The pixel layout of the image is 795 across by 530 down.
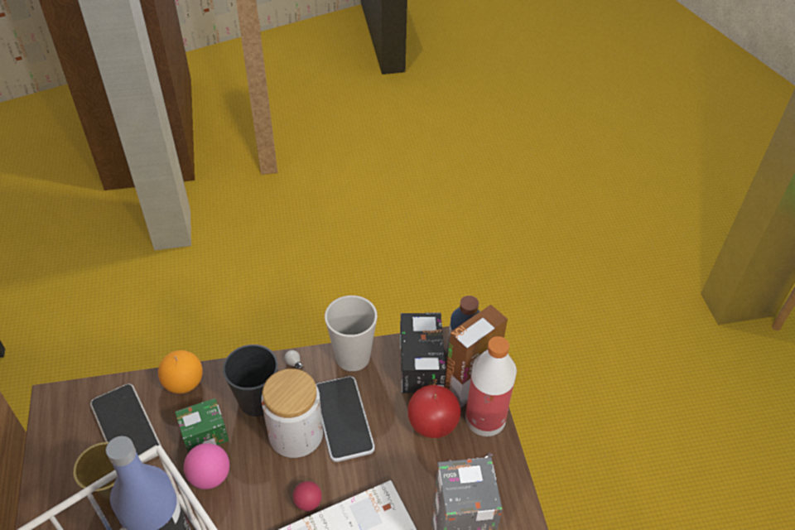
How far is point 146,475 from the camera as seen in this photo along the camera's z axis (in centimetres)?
100.7

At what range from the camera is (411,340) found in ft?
4.432

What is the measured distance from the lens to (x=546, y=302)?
2707 mm

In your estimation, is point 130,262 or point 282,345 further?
point 130,262

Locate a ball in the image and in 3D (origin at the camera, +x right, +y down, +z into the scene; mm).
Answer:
[307,496], at (-131, 337, 1198)

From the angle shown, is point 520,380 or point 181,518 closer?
point 181,518

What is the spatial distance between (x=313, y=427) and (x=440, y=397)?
199mm

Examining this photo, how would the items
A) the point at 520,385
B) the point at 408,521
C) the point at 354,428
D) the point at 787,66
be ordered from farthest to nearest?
1. the point at 787,66
2. the point at 520,385
3. the point at 354,428
4. the point at 408,521

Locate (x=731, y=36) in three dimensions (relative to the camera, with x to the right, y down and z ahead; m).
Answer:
(1.515, -1.035, 3.734)

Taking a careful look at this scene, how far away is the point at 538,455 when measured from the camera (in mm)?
2338

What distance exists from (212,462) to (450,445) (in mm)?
368

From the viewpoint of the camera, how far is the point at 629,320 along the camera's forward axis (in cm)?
266.2

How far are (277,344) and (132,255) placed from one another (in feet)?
2.122

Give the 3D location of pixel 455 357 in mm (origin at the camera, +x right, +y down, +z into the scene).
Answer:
(89, 142, 1262)

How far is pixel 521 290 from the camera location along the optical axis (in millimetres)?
2740

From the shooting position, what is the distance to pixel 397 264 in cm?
280.7

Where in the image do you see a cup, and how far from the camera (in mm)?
(351, 323), 1392 mm

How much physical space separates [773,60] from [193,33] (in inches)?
99.19

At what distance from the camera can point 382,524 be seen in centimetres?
118.2
